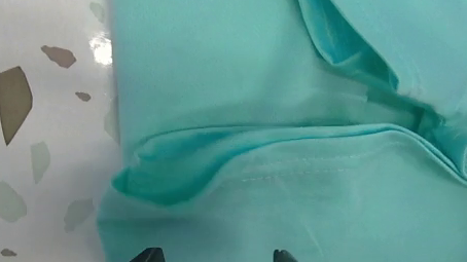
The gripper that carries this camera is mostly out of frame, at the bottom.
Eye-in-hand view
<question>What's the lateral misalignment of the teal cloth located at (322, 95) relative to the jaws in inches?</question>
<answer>That's 1.8 inches to the right.</answer>
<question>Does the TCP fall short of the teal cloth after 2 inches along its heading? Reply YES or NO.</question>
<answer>YES</answer>
